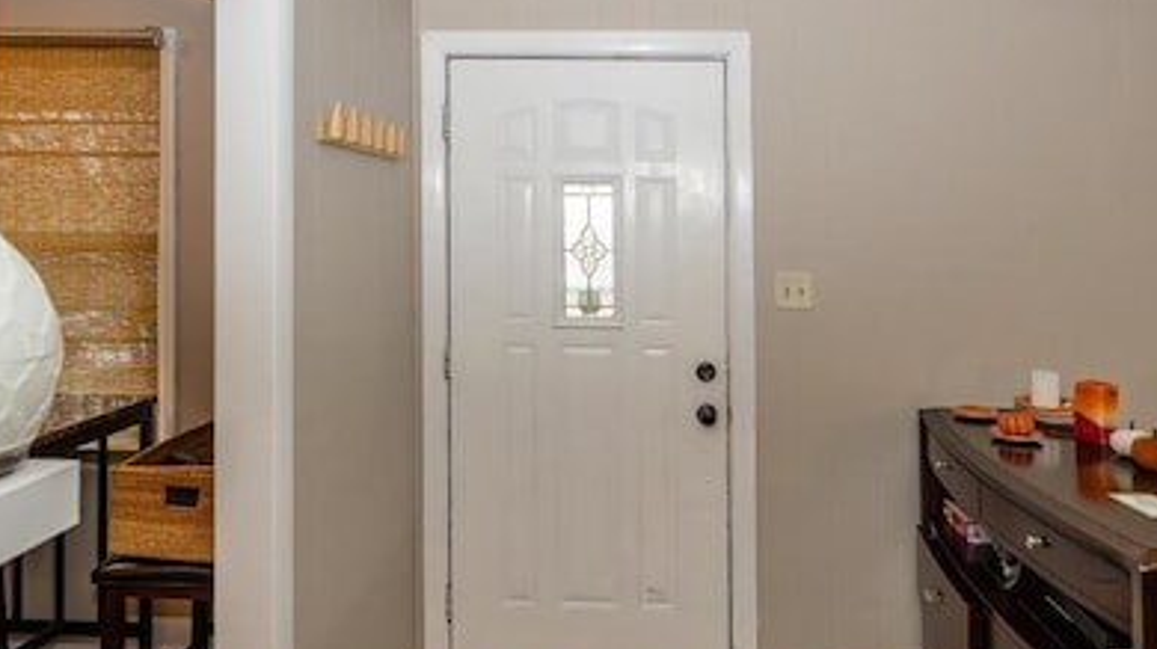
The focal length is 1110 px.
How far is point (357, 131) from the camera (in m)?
2.72
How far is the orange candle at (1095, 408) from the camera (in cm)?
282.2
